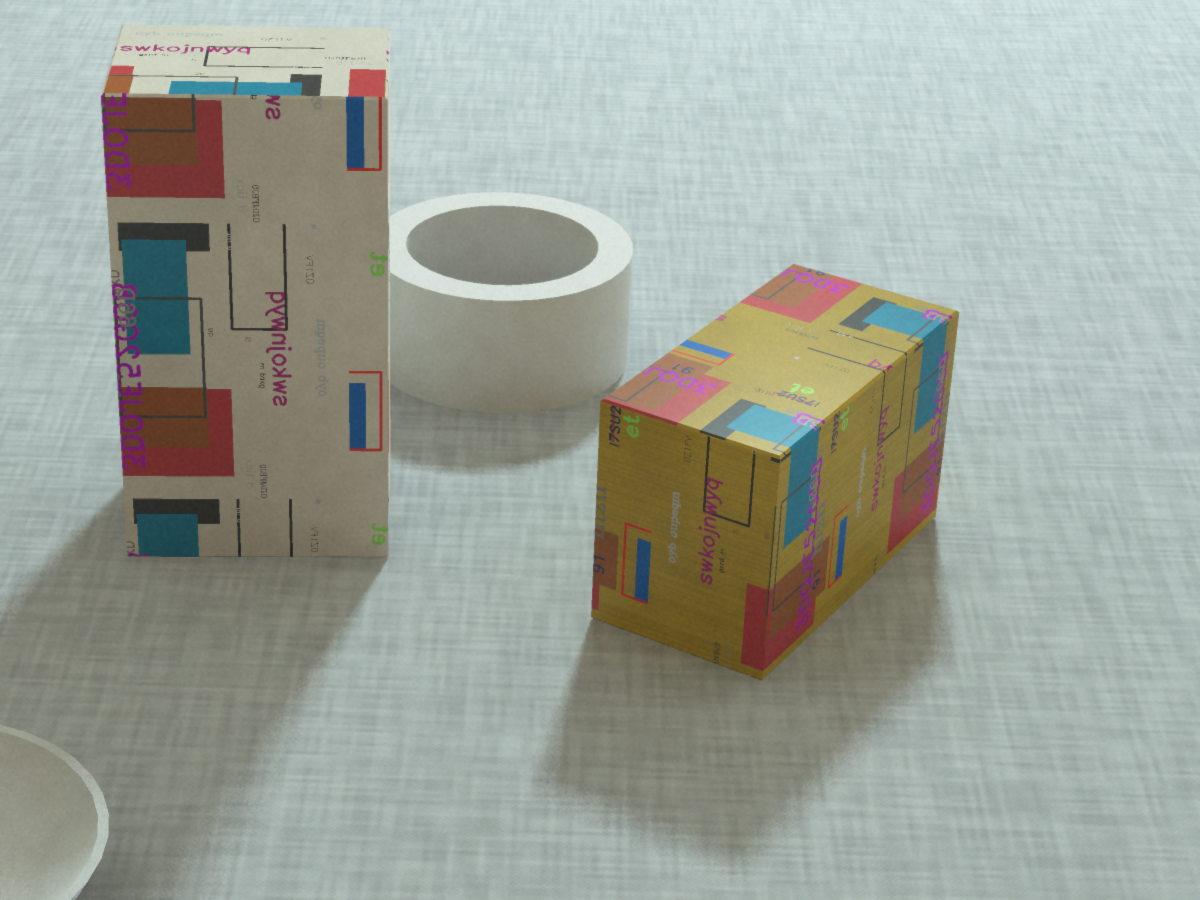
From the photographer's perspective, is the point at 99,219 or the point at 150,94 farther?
the point at 99,219

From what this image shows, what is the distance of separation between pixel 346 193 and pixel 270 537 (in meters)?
0.132

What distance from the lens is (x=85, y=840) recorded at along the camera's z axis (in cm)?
72.9

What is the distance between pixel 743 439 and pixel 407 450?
7.77 inches

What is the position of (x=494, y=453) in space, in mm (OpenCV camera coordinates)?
(-40, 1, 976)

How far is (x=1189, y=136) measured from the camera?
1.286 meters

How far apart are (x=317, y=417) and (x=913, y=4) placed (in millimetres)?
670

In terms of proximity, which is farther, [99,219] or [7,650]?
[99,219]

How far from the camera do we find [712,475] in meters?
0.825

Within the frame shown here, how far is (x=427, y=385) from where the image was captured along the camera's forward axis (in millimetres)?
1007

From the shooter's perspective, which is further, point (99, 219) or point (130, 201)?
point (99, 219)

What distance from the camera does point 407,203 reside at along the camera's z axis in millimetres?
1178

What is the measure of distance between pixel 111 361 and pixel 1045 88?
543 mm

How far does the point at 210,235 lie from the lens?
33.25 inches

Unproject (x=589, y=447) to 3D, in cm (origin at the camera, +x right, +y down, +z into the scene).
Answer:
(-0.4, -0.1, 98.3)

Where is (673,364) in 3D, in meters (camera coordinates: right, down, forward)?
(0.024, -0.028, 0.861)

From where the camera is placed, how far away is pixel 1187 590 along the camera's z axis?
2.982 ft

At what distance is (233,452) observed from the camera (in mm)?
884

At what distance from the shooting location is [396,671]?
846mm

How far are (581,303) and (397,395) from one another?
82 millimetres

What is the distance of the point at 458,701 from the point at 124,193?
195 mm
